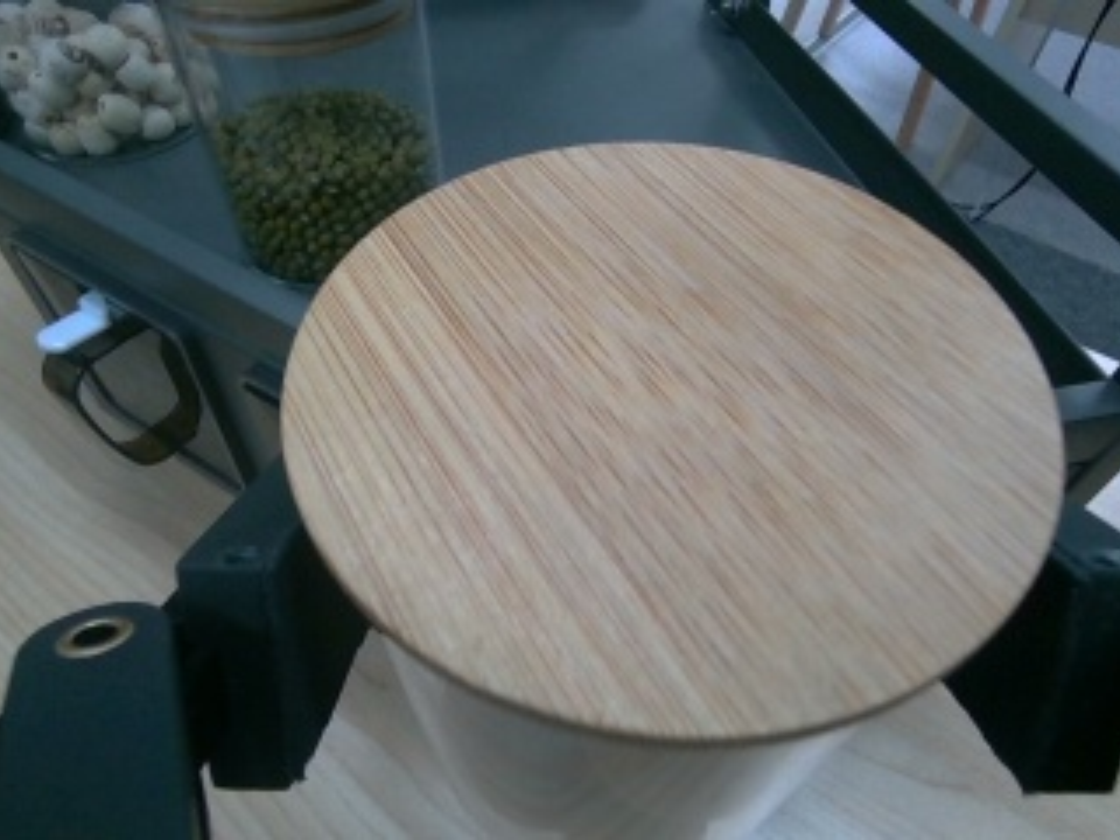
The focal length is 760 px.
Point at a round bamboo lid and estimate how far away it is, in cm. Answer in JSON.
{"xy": [673, 439], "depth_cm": 6.6}
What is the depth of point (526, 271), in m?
0.078
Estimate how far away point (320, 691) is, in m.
0.079
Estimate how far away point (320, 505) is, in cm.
6.2
